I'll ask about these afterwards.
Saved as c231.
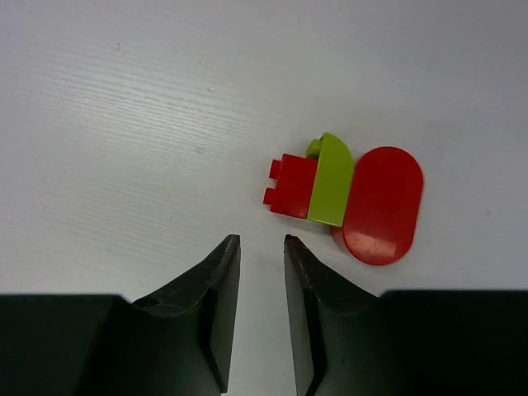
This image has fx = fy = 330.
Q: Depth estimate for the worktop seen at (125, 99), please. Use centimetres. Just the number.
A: 20.2
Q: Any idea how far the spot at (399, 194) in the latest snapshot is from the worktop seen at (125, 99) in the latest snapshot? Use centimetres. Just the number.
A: 17.2
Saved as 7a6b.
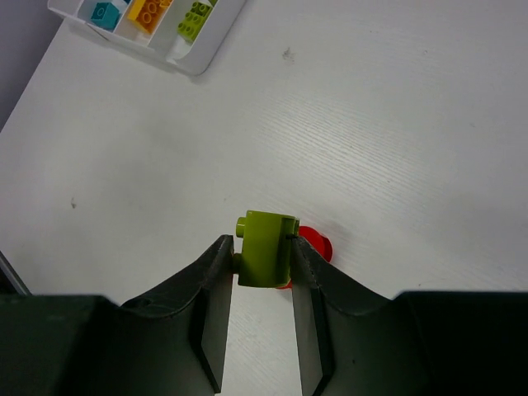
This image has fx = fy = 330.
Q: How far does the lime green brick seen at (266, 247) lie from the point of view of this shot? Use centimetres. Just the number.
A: 13.6
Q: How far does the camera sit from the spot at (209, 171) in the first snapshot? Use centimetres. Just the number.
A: 20.1
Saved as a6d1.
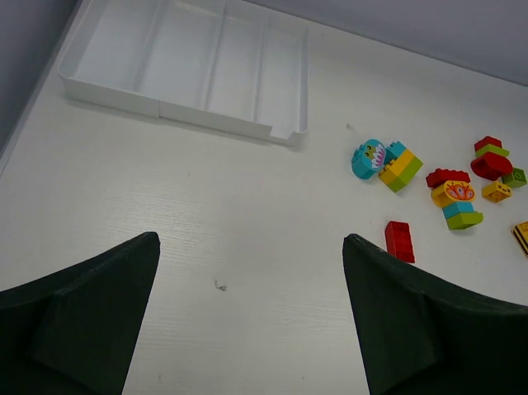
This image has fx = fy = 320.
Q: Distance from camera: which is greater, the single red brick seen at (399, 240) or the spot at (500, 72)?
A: spot at (500, 72)
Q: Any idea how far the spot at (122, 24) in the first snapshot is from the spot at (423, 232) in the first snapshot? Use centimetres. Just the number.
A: 22.9
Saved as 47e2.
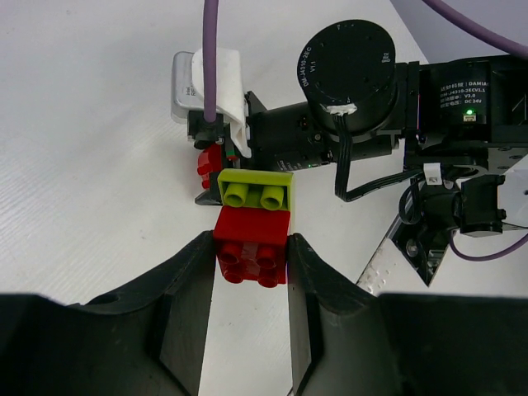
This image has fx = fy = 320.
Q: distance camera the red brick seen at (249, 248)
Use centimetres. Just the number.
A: 13.3
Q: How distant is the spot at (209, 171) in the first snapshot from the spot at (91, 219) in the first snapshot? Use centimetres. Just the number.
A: 7.9
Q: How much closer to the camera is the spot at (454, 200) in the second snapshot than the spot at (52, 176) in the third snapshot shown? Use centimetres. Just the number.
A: 13.9
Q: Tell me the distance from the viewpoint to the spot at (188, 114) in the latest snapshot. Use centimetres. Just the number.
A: 20.3
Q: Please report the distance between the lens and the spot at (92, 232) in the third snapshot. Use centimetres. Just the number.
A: 38.7
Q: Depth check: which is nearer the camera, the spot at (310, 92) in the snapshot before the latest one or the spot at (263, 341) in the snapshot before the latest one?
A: spot at (263, 341) in the snapshot before the latest one
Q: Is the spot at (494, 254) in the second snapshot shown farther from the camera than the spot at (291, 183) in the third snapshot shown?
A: No.
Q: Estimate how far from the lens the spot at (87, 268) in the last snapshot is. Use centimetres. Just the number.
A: 30.8
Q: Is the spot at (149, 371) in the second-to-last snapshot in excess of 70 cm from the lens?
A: No.
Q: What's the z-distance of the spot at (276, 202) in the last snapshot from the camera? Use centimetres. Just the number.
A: 13.8
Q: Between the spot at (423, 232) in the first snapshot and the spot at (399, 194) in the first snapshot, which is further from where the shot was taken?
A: spot at (423, 232) in the first snapshot
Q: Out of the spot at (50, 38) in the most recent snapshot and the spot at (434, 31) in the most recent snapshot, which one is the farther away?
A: spot at (434, 31) in the most recent snapshot
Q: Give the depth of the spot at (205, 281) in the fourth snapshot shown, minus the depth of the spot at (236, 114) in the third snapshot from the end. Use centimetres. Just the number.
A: -25.6
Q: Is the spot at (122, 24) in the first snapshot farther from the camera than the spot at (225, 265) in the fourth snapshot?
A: Yes.
